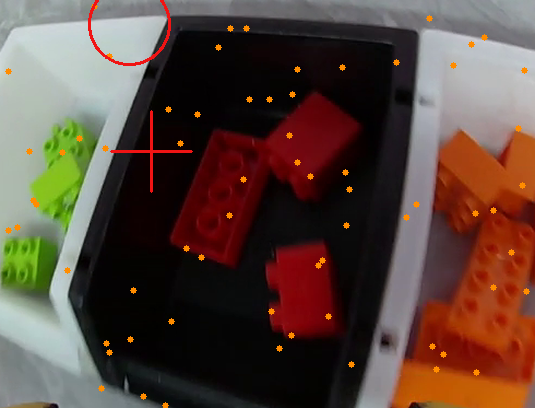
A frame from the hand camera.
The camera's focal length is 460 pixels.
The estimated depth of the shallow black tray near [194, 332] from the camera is 0.235 m.
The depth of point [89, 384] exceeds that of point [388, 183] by 0.082 m.
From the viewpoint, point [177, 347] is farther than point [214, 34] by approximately 0.033 m.
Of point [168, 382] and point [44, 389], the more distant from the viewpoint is point [44, 389].
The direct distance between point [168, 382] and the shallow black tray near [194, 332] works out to 0.049 m.
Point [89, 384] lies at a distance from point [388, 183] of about 0.203 m.
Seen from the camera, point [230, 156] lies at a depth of 0.237 m.
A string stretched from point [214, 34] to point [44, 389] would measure 0.232 m.
